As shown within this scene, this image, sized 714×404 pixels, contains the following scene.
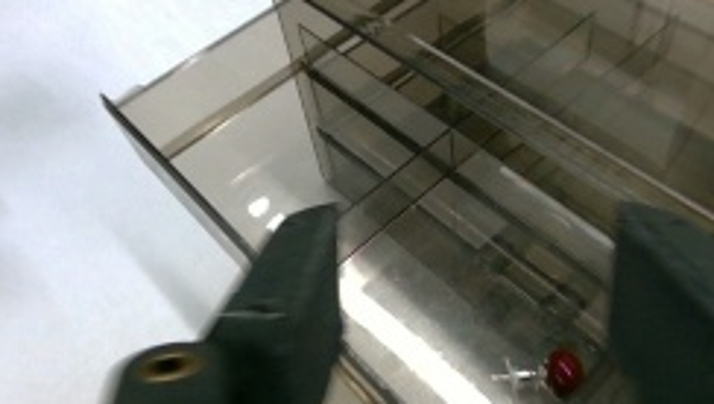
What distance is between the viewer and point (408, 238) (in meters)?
0.253

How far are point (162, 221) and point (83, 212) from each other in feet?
0.130

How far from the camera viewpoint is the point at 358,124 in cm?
22.4

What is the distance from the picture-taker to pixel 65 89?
1.181ft

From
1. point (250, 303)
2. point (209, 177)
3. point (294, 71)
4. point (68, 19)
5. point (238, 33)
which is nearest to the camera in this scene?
point (250, 303)

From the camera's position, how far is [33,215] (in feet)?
0.999

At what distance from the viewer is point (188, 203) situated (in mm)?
175

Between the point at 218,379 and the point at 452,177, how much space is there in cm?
13.3

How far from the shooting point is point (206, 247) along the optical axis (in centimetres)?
27.8

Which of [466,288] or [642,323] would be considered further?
[466,288]

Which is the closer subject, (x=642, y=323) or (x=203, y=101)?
(x=642, y=323)

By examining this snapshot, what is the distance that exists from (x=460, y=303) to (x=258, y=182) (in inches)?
4.38

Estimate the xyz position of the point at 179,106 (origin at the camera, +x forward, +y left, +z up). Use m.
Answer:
(0.202, 0.054, 0.029)

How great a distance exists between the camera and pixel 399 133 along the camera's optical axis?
202 mm

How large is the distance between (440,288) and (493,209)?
6.9 cm

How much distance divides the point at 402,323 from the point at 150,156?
0.112m

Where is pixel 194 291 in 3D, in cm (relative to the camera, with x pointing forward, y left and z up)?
(26.4, 6.5, -3.6)

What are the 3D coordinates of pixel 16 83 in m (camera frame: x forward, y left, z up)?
(0.370, 0.186, 0.065)

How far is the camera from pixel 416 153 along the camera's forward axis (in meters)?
0.199

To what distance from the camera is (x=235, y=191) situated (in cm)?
29.5

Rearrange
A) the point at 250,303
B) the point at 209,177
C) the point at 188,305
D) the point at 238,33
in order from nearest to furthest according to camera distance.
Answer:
1. the point at 250,303
2. the point at 238,33
3. the point at 188,305
4. the point at 209,177

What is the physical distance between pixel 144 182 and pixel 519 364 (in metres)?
0.190

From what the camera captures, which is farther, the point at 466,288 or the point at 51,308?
the point at 51,308
